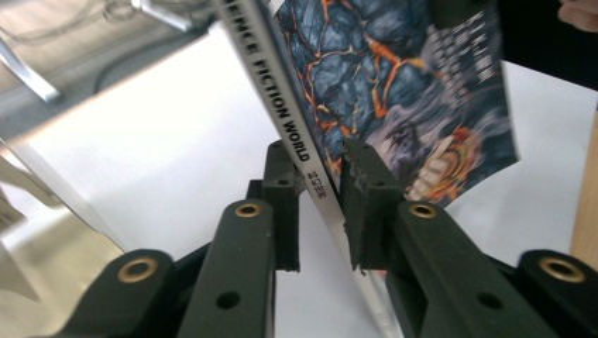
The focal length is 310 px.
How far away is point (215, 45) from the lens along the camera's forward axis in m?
0.446

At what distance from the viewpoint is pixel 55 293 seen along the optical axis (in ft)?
0.773

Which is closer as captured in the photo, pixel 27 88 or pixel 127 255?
pixel 127 255

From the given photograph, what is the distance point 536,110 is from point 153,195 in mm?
439

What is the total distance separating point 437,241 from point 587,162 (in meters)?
0.368

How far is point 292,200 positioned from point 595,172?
0.374 m

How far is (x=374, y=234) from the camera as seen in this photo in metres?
0.088

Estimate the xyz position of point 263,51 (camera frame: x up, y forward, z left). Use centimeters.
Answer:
(3.0, 7.9, 0.9)

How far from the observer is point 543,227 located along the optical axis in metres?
0.271

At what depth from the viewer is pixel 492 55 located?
0.185m

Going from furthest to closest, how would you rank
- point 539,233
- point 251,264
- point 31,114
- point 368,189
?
point 31,114 → point 539,233 → point 368,189 → point 251,264

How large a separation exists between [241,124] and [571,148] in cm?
36.0

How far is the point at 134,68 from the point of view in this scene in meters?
1.572

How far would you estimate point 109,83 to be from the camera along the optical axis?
1492 millimetres

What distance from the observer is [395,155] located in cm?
18.4

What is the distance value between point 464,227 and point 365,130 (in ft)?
0.550

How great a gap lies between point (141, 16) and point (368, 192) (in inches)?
90.01

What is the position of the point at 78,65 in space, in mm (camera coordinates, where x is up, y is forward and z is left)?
(542, 1582, 1151)

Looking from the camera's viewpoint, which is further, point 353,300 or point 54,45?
point 54,45

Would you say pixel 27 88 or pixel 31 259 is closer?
pixel 31 259

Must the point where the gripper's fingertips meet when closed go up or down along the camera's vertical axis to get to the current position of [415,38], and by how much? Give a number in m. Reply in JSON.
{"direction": "up", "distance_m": 0.072}

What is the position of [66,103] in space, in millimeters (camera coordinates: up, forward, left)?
(303, 1396, 1068)

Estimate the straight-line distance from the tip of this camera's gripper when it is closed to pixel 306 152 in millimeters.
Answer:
18

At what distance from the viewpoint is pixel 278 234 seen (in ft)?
0.287

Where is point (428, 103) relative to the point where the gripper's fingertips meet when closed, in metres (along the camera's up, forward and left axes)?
(0.041, 0.069, -0.067)

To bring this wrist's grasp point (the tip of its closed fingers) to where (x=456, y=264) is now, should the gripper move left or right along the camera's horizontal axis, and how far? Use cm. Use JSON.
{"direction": "right", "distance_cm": 2.1}

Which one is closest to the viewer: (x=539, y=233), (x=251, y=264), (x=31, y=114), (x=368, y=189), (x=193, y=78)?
(x=251, y=264)
